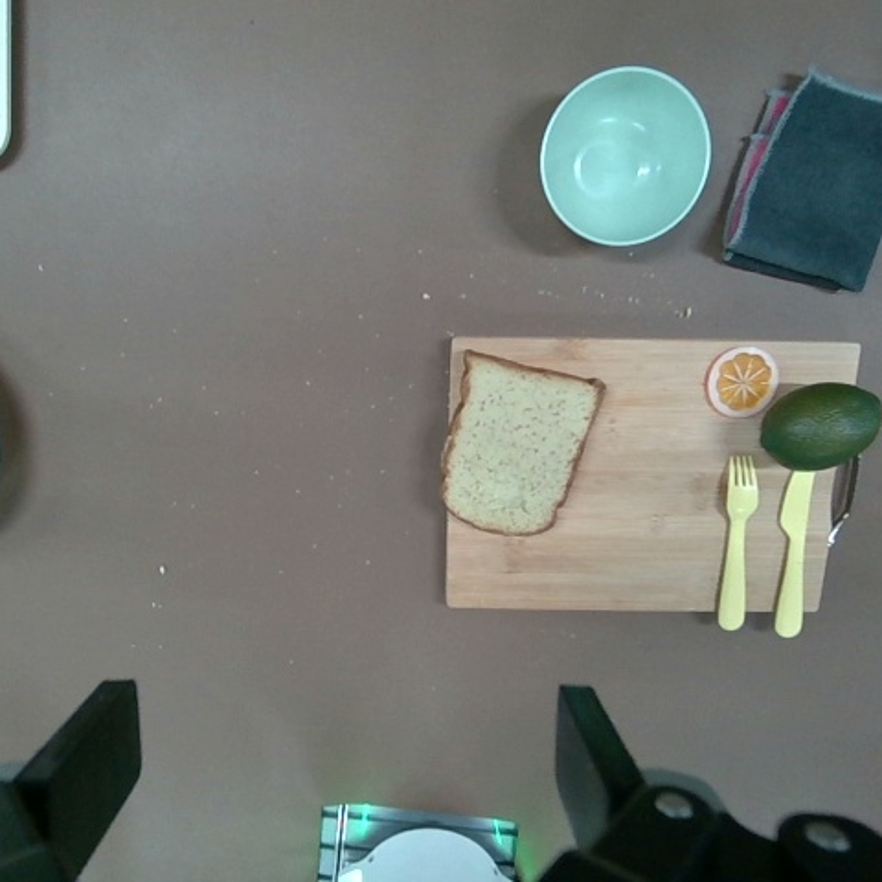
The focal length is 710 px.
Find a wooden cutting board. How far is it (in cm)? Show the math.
Pixel: (636, 541)
Edges: (651, 608), (654, 340)
Apparent span = √((654 − 651)² + (608 − 340)²) = 268 px
Physical span ≈ 23.6 cm
Distance from the camera = focal length × physical span ÷ apparent span = 710 × 23.6 ÷ 268 = 62.5 cm
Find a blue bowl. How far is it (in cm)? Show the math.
Pixel: (627, 138)
Edges: (625, 67), (625, 245)
Apparent span = 245 − 67 = 178 px
Physical span ≈ 12.2 cm
Distance from the camera = focal length × physical span ÷ apparent span = 710 × 12.2 ÷ 178 = 48.7 cm
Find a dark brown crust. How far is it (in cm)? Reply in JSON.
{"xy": [467, 353], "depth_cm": 57.1}
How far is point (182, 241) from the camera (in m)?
0.579
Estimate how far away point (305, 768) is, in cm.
69.5
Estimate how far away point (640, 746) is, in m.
0.676
